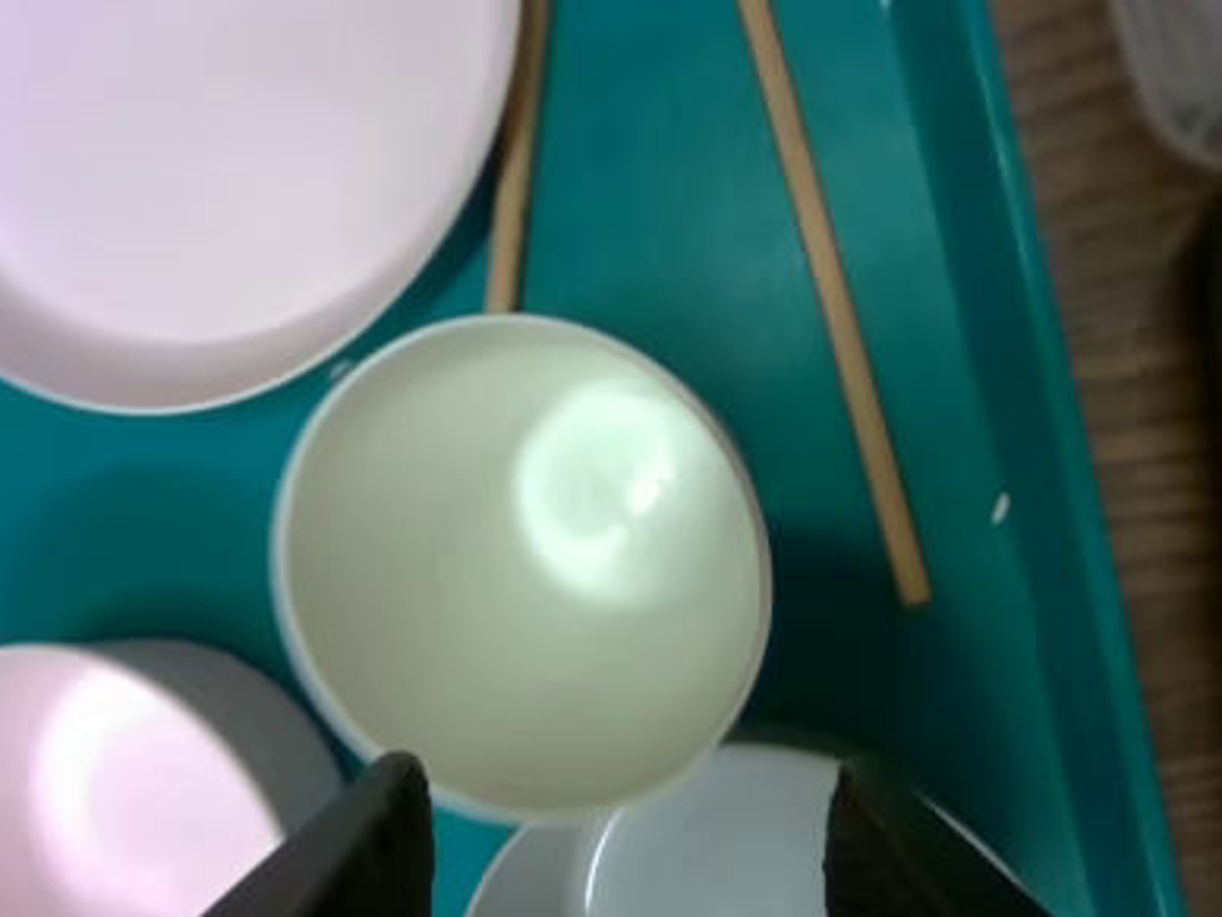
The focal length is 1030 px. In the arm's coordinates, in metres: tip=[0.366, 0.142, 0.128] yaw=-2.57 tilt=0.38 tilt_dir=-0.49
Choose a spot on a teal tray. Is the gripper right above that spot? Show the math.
Teal tray: pixel (48, 521)
Where the gripper would land: (739, 545)
Gap right in the picture: about -0.185 m
Gap up in the picture: about -0.006 m, after correcting for the viewing angle (in raw pixels, the point is above the landing spot)
Picture right, in the arm's axes = (cos(yaw), sin(yaw)) = (cos(-2.57), sin(-2.57)) = (-0.841, -0.541)
Picture up, in the arm's axes = (-sin(yaw), cos(yaw)) = (0.541, -0.841)
Move = gap right * picture right + gap up * picture up = -0.185 * (-0.841, -0.541) + (-0.006) * (0.541, -0.841) = (0.152, 0.105) m
Goal = tip + move = (0.366, 0.142) + (0.152, 0.105) = (0.518, 0.247) m
Length of the move = sqrt(0.152^2 + 0.105^2) = 0.185 m
Lined up (within 0.02 m)? 0.185 >= 0.02, so no
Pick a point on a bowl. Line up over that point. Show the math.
Bowl: pixel (524, 565)
Where the gripper would land: (739, 545)
Gap right in the picture: about -0.047 m
Gap up in the picture: about -0.007 m
Picture right, in the arm's axes = (cos(yaw), sin(yaw)) = (cos(-2.57), sin(-2.57)) = (-0.841, -0.541)
Picture up, in the arm's axes = (-sin(yaw), cos(yaw)) = (0.541, -0.841)
Move = gap right * picture right + gap up * picture up = -0.047 * (-0.841, -0.541) + (-0.007) * (0.541, -0.841) = (0.036, 0.031) m
Goal = tip + move = (0.366, 0.142) + (0.036, 0.031) = (0.402, 0.173) m
Length of the move = sqrt(0.036^2 + 0.031^2) = 0.048 m
Already lined up (within 0.02 m)? 0.048 >= 0.02, so no
